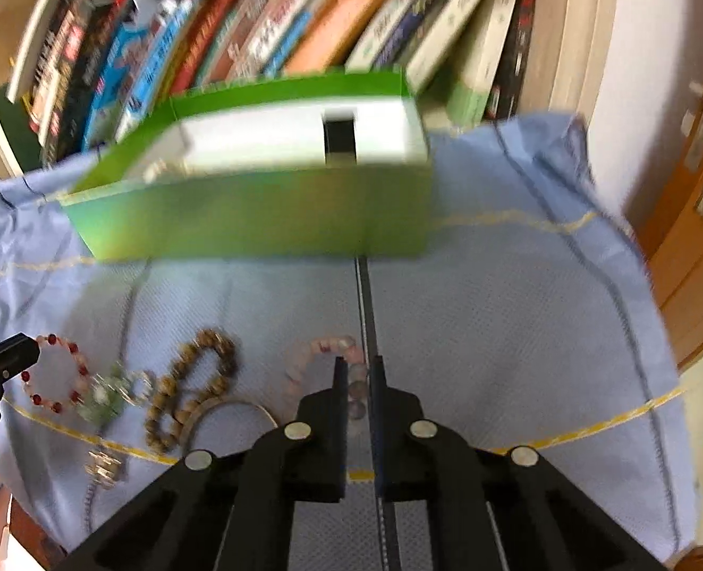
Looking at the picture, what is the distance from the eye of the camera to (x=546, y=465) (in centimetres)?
5.9

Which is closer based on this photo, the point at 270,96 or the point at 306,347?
the point at 306,347

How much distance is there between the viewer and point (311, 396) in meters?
0.096

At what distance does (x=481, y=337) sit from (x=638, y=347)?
0.373 feet

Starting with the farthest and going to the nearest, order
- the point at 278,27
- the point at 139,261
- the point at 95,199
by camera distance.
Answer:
the point at 278,27, the point at 139,261, the point at 95,199

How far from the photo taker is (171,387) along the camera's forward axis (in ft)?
0.524

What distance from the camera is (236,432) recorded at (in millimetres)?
149

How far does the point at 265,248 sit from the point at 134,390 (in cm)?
12.8

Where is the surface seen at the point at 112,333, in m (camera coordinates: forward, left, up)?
(0.187, 0.172, -0.034)

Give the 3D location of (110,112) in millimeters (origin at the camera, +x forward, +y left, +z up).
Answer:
(309, 334, 236)

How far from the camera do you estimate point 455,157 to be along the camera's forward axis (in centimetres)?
29.5

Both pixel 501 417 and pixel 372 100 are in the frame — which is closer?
pixel 501 417

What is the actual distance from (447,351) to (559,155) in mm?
209

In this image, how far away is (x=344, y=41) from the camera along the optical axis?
0.869 feet

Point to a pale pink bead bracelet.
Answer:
(313,350)

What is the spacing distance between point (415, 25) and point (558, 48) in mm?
144

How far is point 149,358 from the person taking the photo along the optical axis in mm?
176

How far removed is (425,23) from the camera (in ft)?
0.797
